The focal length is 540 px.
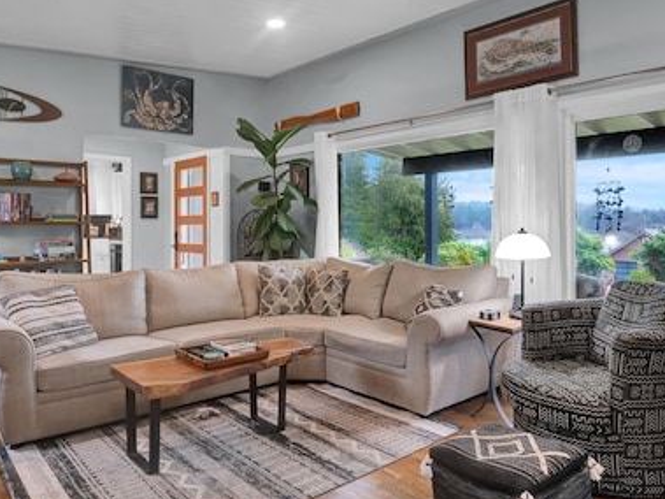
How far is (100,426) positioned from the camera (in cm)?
330

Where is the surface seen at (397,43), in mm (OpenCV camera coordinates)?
(611, -1923, 4881)

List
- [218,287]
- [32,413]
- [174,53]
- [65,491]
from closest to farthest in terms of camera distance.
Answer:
[65,491], [32,413], [218,287], [174,53]

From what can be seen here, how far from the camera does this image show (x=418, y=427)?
319 centimetres

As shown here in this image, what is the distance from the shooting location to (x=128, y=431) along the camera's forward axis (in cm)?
292

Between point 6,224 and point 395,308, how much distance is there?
3667 mm

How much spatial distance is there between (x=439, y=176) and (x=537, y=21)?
5.09 feet

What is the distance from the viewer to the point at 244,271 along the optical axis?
463 centimetres

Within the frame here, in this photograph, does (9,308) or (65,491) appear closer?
(65,491)

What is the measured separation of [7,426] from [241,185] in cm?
353

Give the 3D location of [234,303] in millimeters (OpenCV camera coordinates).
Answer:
(-783, 422, 4399)

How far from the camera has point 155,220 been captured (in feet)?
25.3

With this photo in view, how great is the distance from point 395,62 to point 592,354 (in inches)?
125

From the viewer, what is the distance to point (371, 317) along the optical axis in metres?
4.28

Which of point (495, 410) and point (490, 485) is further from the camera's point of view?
point (495, 410)

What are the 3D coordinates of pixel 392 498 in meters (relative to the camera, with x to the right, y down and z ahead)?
(0.27, 1.10, 2.43)

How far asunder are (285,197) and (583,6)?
3.22 m

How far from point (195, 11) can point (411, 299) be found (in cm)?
280

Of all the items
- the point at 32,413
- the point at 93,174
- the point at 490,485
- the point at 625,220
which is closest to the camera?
the point at 490,485

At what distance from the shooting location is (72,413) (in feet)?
10.3

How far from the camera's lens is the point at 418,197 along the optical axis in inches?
199

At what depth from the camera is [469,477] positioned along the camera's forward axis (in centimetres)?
193

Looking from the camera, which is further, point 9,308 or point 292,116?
point 292,116
